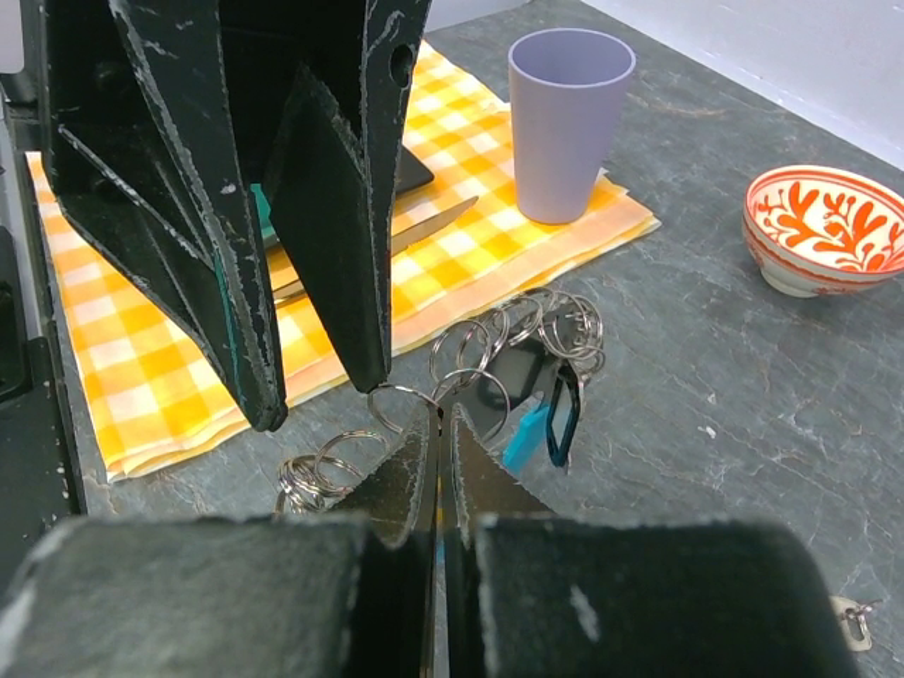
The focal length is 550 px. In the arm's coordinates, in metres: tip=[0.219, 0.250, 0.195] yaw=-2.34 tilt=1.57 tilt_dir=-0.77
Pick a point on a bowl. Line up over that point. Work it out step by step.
Bowl: pixel (824, 226)
Spot straight below the gripper: (451, 603)
Error right in the image ≈ 0.289 m
Error up in the image ≈ 0.256 m
Image right, in the arm's axes = (cos(yaw), sin(yaw)) = (cos(-2.34), sin(-2.34)) = (-0.696, -0.718)
Image up, in the arm's axes = (-sin(yaw), cos(yaw)) = (0.718, -0.696)
Move = error right · image right + error up · image up = 0.289 · (-0.696, -0.718) + 0.256 · (0.718, -0.696) = (-0.017, -0.386) m
Target = tip + move = (0.219, 0.250) + (-0.017, -0.386) = (0.202, -0.136) m
Distance to move = √((-0.017)² + (-0.386)²) = 0.386 m
Lined up before the move (within 0.02 m)? 0.386 ≥ 0.02, so no
